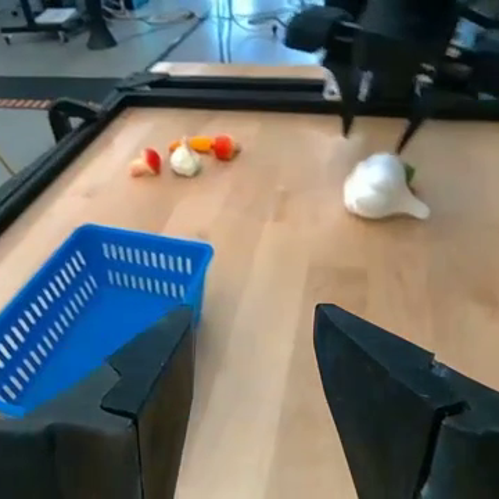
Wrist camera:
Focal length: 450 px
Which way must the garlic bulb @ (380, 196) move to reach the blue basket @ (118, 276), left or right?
left
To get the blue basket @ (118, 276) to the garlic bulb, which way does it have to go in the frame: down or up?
up
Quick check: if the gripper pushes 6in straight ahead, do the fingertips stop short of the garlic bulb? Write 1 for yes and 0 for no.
1
